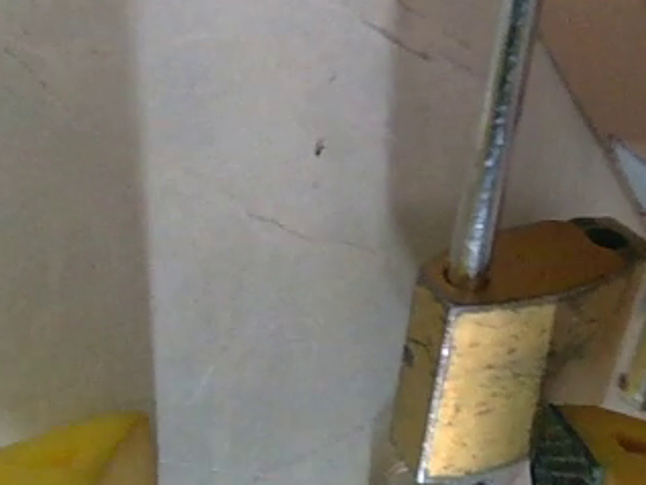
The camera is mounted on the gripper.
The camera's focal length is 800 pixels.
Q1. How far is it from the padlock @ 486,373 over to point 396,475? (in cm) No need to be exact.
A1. about 3 cm

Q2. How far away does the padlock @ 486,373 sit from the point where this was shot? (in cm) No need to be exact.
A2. about 9 cm

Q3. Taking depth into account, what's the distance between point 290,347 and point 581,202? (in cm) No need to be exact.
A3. about 4 cm

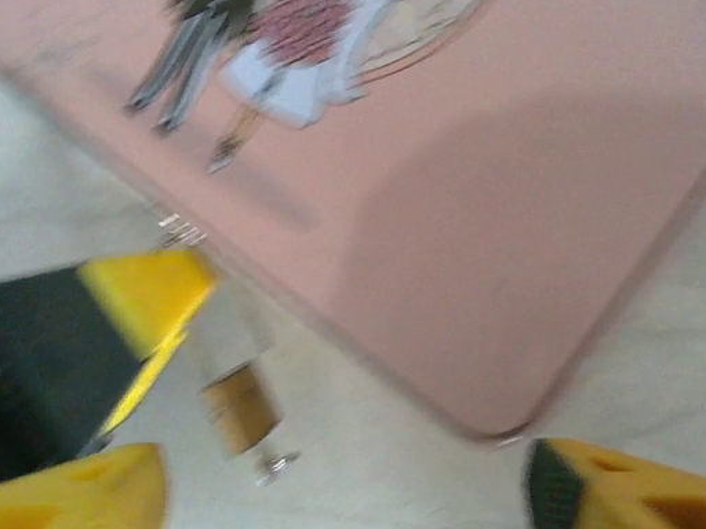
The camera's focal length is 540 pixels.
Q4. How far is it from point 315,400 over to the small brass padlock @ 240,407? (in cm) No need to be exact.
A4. about 5 cm

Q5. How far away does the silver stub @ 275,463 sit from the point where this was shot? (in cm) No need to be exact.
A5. about 23 cm

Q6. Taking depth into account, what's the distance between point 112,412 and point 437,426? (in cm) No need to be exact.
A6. about 12 cm

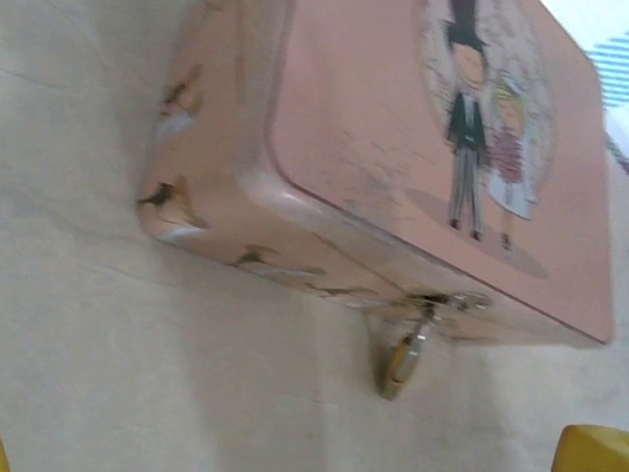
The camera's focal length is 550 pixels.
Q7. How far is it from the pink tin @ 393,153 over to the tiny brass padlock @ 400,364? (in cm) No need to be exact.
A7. about 12 cm

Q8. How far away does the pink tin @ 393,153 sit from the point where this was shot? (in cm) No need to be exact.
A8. about 20 cm

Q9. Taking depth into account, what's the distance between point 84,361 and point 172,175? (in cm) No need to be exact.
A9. about 8 cm

